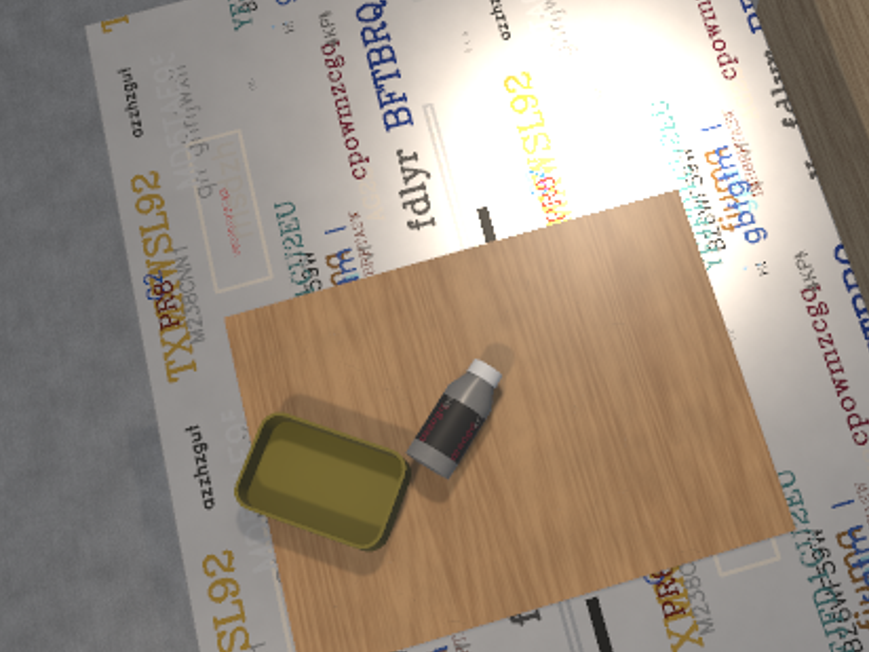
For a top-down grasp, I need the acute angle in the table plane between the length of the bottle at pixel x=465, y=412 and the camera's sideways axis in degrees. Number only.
58
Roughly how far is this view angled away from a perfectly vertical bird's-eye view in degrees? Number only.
17
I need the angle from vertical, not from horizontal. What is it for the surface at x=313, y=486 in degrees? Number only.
90
